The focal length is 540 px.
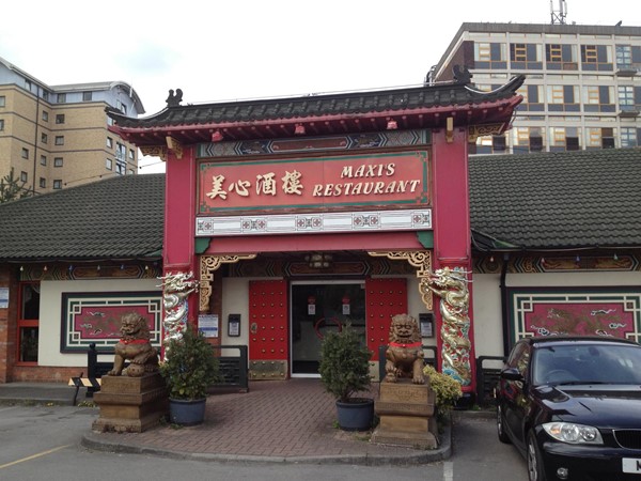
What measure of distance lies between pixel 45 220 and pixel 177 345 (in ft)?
26.4

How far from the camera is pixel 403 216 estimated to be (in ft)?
33.7

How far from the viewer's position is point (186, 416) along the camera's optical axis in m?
8.43

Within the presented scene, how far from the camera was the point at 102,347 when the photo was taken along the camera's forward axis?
12586mm

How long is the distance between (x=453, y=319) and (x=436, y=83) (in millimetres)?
4676

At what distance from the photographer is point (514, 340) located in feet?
35.7

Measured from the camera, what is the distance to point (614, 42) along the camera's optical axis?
158 ft

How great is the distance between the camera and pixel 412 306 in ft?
39.9

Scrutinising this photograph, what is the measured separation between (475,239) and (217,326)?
5.86m

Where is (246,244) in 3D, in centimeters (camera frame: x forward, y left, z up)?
(1089, 150, -8)

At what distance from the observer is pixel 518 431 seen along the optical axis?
6.34m

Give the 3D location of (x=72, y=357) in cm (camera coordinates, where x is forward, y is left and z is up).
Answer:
(1268, 585, -276)

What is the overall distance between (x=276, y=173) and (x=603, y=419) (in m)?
7.48

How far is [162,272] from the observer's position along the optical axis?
12.0m

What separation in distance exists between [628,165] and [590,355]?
962cm

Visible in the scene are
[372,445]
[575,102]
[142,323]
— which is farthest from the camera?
[575,102]

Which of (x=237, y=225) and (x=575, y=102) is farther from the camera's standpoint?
(x=575, y=102)

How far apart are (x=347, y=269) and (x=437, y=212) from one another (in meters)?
3.12

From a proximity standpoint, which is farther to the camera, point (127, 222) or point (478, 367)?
point (127, 222)

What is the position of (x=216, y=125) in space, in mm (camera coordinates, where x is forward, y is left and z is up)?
(10461, 2024, 2232)

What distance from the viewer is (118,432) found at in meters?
8.07

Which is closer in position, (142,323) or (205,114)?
(142,323)

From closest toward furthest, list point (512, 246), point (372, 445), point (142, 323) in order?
point (372, 445) < point (142, 323) < point (512, 246)
